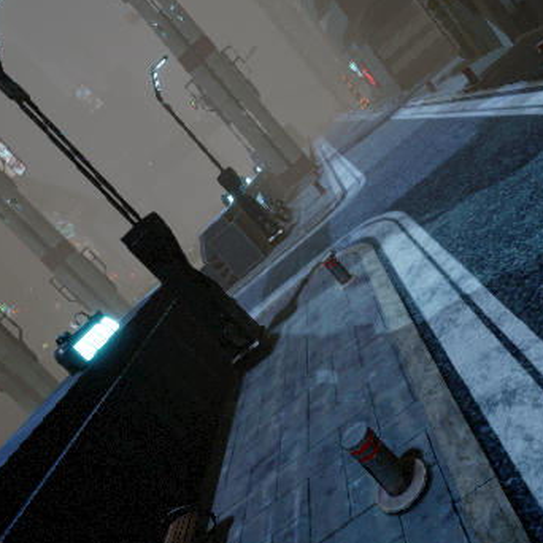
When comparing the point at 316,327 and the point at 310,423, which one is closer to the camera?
the point at 310,423

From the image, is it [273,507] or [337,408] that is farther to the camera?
[337,408]

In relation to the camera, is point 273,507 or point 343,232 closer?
point 273,507

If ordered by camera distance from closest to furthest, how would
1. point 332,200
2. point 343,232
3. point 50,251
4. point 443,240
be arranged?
point 443,240 < point 343,232 < point 332,200 < point 50,251

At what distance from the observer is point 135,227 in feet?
26.7

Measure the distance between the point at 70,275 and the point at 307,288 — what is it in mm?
27835

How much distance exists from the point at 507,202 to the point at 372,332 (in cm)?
248

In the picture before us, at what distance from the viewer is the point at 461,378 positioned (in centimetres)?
437

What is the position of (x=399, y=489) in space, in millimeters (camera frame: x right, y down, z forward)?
(933, 1575, 3650)

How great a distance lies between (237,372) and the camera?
29.9 feet

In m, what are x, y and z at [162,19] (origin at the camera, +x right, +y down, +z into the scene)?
(-6.19, -14.55, 29.48)

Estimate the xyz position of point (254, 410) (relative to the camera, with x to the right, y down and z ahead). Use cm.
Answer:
(-21, 193, 712)

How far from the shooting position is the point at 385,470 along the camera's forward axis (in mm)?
3615

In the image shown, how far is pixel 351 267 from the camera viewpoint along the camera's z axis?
9.18 metres

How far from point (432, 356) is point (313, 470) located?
159 cm

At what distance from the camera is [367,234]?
33.5 ft

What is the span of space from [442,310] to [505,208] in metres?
1.90

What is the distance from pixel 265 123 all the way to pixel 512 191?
25.6 meters

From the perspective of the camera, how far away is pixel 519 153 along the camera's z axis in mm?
7594

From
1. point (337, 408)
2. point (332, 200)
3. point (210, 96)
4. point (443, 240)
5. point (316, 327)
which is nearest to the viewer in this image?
point (337, 408)

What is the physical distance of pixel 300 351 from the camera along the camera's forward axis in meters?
7.64

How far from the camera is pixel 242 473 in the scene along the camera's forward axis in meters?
5.89

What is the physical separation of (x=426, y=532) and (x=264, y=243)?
14.9m
